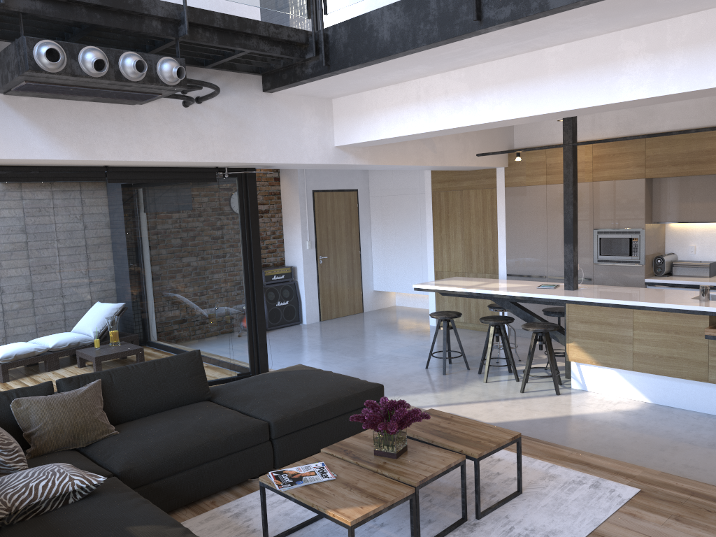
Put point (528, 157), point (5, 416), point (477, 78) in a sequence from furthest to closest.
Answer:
point (528, 157) → point (477, 78) → point (5, 416)

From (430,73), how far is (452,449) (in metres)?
3.07

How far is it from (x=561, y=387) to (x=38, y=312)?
4.79 metres

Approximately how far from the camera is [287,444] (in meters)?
3.90

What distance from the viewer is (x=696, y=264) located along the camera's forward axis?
6.92 meters

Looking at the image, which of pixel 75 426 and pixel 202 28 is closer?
pixel 75 426

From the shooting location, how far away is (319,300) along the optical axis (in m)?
10.1

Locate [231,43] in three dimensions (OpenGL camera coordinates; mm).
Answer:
(-894, 1661, -4393)

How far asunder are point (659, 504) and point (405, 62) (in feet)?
10.8

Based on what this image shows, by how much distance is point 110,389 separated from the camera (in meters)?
3.84

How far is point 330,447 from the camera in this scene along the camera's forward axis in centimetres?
333

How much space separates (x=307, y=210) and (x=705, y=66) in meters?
6.78

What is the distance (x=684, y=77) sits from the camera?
3718 millimetres

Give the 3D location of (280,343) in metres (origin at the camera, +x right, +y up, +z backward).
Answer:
(-1.07, -0.91, -8.58)

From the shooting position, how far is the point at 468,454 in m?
3.18

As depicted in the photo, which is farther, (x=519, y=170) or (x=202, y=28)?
(x=519, y=170)

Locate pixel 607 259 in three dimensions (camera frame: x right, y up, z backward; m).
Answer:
(2.94, 0.21, -7.28)

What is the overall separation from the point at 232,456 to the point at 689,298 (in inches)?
160

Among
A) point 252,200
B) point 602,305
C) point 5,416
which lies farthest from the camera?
point 252,200

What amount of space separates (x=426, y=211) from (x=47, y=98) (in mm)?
5863

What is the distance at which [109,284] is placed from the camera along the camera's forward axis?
550cm

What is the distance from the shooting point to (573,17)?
142 inches
